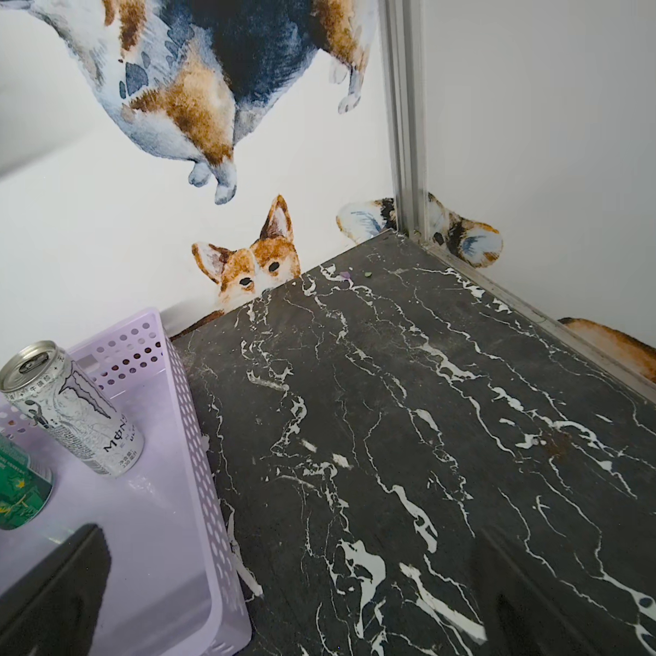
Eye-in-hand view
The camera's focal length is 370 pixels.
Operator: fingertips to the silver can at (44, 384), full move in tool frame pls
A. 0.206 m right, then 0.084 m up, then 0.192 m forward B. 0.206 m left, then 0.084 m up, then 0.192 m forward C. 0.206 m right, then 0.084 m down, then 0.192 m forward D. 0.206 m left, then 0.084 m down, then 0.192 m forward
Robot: D.
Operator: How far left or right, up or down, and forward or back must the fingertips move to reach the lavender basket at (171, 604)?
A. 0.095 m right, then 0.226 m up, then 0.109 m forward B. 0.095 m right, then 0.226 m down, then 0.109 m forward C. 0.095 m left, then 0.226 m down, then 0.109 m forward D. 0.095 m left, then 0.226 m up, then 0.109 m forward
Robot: C.
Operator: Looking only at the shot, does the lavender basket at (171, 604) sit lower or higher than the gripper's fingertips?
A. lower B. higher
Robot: A.
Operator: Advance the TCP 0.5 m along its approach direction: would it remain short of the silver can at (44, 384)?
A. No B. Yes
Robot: A.
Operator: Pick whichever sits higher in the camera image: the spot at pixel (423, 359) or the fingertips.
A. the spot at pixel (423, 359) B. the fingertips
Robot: A.
